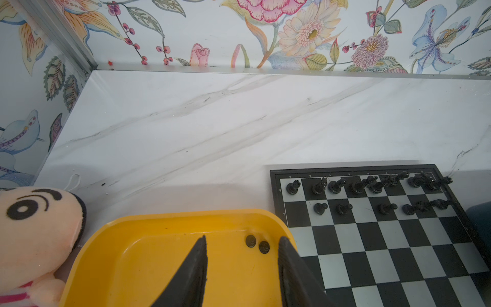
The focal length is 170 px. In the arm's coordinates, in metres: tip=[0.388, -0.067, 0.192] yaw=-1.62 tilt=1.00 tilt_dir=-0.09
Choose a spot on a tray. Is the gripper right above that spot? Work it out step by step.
Tray: at (159, 252)
Where the gripper would land: (233, 254)
Error right in the image ≈ -0.105 m
Error up in the image ≈ 0.003 m
Image right, in the arm's axes = (cos(yaw), sin(yaw)) = (cos(-1.62), sin(-1.62)) = (-0.049, -0.999)
Image up, in the arm's axes = (-sin(yaw), cos(yaw)) = (0.999, -0.049)
Move = error right × image right + error up × image up = -0.105 × (-0.049, -0.999) + 0.003 × (0.999, -0.049) = (0.008, 0.105) m
New position = tip + move = (0.388, -0.067) + (0.008, 0.105) = (0.396, 0.038) m
Length of the move = √(0.008² + 0.105²) = 0.105 m
Lined up (within 0.02 m)? 0.105 ≥ 0.02, so no
